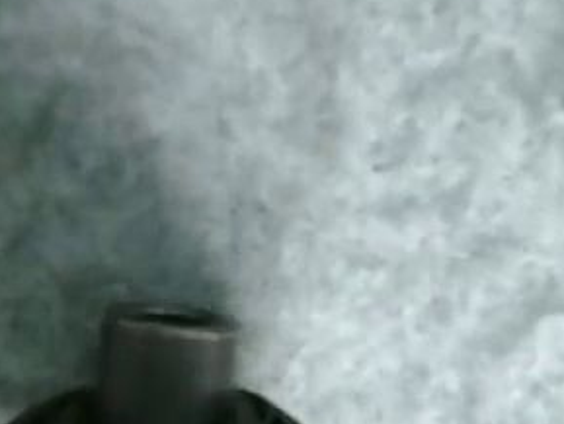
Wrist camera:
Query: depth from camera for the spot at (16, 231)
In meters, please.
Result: 0.118 m from the camera.
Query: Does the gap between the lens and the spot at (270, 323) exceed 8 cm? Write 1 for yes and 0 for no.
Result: 1
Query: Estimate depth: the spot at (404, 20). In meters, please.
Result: Roughly 0.126 m.
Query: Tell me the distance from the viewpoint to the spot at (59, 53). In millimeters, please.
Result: 119 mm.
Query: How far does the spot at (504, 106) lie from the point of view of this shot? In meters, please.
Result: I'd say 0.127 m.
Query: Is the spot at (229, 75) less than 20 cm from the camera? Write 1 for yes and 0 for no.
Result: 1
